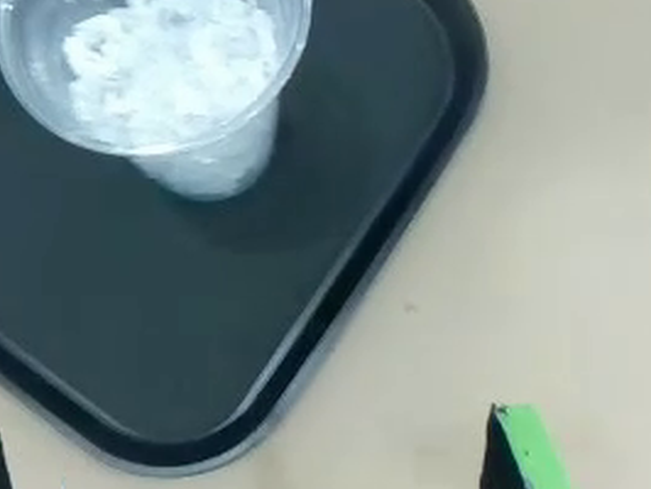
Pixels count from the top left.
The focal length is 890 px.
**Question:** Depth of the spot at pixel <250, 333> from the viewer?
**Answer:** It's roughly 37.5 cm from the lens.

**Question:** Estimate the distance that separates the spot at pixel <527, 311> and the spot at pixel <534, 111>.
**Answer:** It comes to 8.6 cm.

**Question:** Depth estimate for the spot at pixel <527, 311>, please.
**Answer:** It's roughly 37.1 cm from the lens.

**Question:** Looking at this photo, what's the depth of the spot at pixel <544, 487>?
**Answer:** It's roughly 13.2 cm from the lens.

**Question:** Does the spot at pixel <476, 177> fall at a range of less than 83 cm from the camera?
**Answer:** yes

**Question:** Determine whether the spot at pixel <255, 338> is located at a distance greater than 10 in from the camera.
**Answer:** yes

